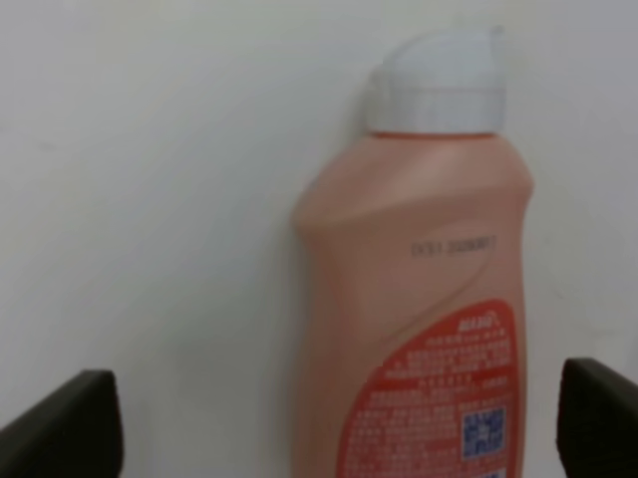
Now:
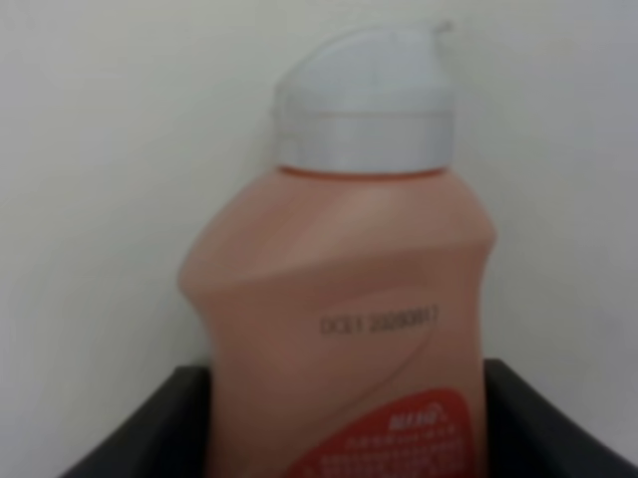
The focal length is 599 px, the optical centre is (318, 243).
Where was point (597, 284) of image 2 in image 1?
[554, 264]
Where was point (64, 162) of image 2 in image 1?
[119, 164]
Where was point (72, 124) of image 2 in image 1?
[127, 132]
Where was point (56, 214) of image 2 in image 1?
[110, 208]
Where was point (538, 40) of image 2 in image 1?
[503, 65]
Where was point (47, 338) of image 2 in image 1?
[97, 315]
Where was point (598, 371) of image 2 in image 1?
[557, 339]
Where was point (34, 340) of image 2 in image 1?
[85, 317]
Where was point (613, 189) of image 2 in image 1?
[565, 185]
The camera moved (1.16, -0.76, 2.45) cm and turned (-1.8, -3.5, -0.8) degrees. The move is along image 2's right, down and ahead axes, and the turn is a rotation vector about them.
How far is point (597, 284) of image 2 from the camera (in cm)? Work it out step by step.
Match in image 1: (554, 264)
Lens distortion: small
Corrected for the turn = (554, 264) rotated by (1.8, 3.5, 0.8) degrees = (597, 249)
Disparity in y = 249 − 284 = -35 px
Pixels from centre = 249 − 243 = 6 px
Depth = (focal length × move down − pixels from centre × move ahead) ÷ disparity = (599 × (-0.76) − 6 × 2.45) ÷ (-35) = (-455.24 − 14.7) ÷ (-35) = -469.94 ÷ (-35) = 13.4 cm
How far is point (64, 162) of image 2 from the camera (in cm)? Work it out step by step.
Match in image 1: (119, 164)
Lens distortion: small
Corrected for the turn = (119, 164) rotated by (1.8, 3.5, 0.8) degrees = (159, 144)
Disparity in x = 159 − 64 = 95 px
Pixels from centre = 159 − 318 = -159 px
Depth = (focal length × move right − pixels from centre × move ahead) ÷ disparity = (599 × 1.16 − (-159) × 2.45) ÷ 95 = (694.84 − (-389.55)) ÷ 95 = 1084.39 ÷ 95 = 11.4 cm
